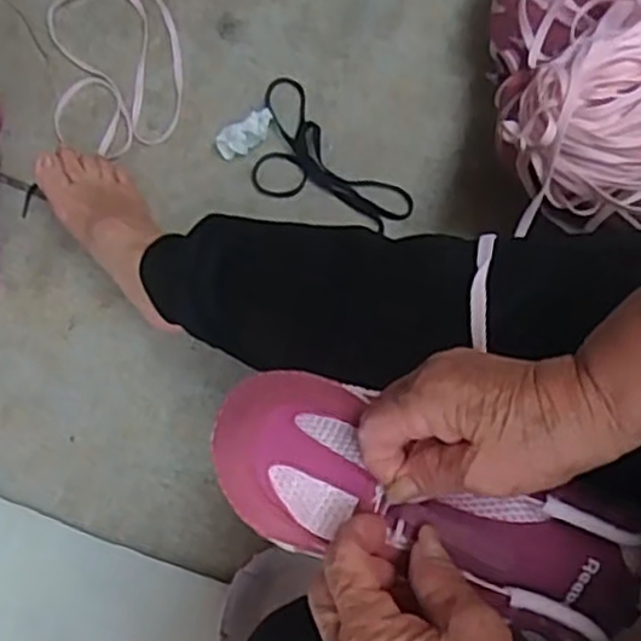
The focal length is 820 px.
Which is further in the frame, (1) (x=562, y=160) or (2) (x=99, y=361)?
(2) (x=99, y=361)

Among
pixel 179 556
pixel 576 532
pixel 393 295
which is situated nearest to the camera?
pixel 576 532

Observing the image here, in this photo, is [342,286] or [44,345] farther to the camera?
[44,345]

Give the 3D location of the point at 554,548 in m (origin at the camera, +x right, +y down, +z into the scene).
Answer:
(0.105, 0.102, 0.366)

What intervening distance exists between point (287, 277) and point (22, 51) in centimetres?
49.1

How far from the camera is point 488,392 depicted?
33.2cm

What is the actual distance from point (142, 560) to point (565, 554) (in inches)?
18.27

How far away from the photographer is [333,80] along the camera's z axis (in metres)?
0.85

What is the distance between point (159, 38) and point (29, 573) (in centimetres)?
55.2

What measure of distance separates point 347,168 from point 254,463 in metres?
0.48

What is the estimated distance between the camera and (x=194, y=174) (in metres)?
0.84

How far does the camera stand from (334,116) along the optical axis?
830mm

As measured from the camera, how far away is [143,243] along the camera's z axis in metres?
0.72

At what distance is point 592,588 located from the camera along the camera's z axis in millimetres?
368

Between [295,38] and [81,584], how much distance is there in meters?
0.58

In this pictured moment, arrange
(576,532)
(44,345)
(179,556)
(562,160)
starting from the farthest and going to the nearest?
1. (44,345)
2. (179,556)
3. (562,160)
4. (576,532)

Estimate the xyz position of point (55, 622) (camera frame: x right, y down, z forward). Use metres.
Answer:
(-0.232, 0.264, 0.720)

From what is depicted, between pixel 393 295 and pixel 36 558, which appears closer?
pixel 393 295

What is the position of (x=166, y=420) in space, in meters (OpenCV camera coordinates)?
(-0.143, 0.093, 0.766)

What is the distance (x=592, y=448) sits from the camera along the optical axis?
32.1cm

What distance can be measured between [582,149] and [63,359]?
50.7 cm

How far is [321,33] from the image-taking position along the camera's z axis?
867 mm

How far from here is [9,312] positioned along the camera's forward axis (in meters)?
0.81
